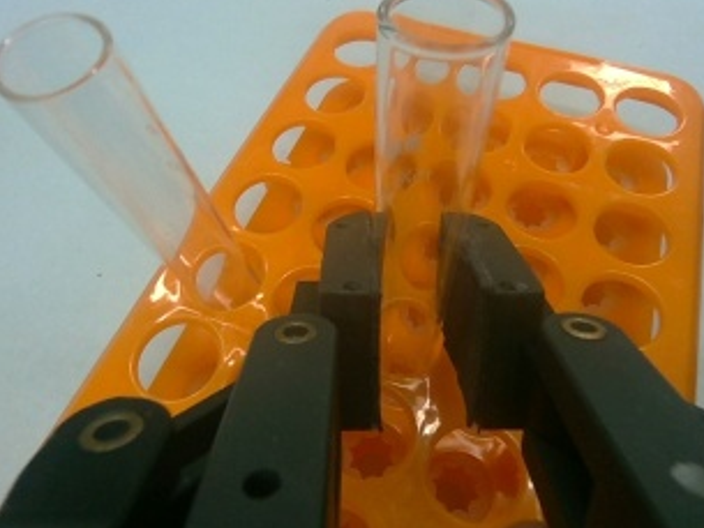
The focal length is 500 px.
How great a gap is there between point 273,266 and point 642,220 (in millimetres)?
94

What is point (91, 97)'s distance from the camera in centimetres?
6.3

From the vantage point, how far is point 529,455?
0.256 feet

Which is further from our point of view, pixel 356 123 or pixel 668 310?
pixel 356 123

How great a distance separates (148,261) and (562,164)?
142 millimetres

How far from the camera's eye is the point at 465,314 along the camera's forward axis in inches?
3.32

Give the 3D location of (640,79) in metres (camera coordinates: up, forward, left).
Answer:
(0.056, 0.148, -0.088)

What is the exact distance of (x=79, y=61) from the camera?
2.62 inches

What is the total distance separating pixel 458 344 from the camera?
0.088 m

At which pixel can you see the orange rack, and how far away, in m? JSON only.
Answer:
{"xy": [622, 227], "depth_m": 0.124}

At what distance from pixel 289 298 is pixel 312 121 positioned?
0.188 ft

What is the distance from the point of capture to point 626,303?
114mm

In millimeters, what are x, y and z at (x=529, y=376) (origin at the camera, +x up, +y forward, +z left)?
(-18, 79, -29)

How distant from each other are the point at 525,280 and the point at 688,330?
2.22 inches

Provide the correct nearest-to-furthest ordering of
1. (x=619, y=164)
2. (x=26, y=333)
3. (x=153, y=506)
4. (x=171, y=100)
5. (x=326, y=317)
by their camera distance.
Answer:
1. (x=153, y=506)
2. (x=326, y=317)
3. (x=619, y=164)
4. (x=26, y=333)
5. (x=171, y=100)

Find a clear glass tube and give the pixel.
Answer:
[439, 111]

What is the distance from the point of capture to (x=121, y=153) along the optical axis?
73 mm

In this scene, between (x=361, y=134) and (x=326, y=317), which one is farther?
(x=361, y=134)

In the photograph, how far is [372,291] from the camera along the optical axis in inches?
3.11
